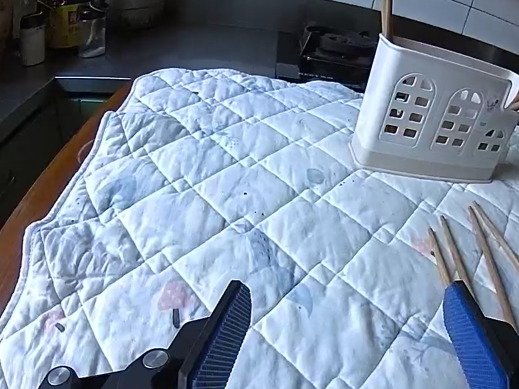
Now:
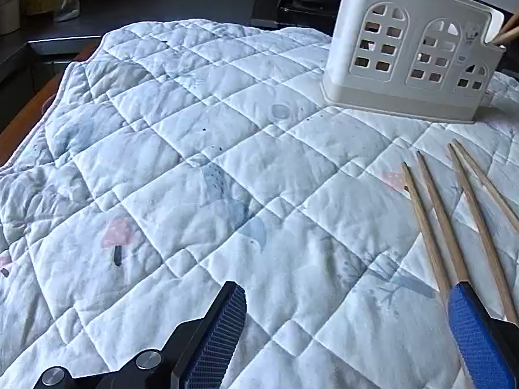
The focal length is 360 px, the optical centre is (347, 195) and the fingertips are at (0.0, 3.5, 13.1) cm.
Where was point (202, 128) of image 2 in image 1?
[243, 192]
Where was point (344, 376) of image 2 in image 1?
out of view
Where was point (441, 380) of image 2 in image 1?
out of view
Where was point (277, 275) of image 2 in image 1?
[324, 338]
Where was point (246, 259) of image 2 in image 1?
[296, 323]
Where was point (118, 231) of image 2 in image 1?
[174, 295]
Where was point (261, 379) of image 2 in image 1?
out of view
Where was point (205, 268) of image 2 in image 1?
[259, 331]
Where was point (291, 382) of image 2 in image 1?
out of view
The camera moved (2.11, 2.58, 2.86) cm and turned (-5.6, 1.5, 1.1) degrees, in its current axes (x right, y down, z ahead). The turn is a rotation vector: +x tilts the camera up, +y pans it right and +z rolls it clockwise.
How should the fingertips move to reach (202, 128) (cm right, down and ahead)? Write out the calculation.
Same point in image 1: (243, 192)
Lens distortion: too large to triangulate
Depth by eye ≈ 28.9 cm
Right of the camera ≈ -12.5 cm
Down from the camera ≈ -5.8 cm
From the fingertips = (right, down, depth) - fingertips = (-12.5, -5.8, 28.9) - (0.0, 3.5, 13.1) = (-12.5, -9.3, 15.8) cm
Between the fingers? no
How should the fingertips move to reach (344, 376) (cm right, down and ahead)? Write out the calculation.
Same point in image 1: out of view, so can't triangulate
Depth by eye ≈ 16.3 cm
Right of the camera ≈ -0.1 cm
Down from the camera ≈ 9.0 cm
From the fingertips = (right, down, depth) - fingertips = (-0.1, 9.0, 16.3) - (0.0, 3.5, 13.1) = (-0.1, 5.5, 3.2) cm
Between the fingers? no
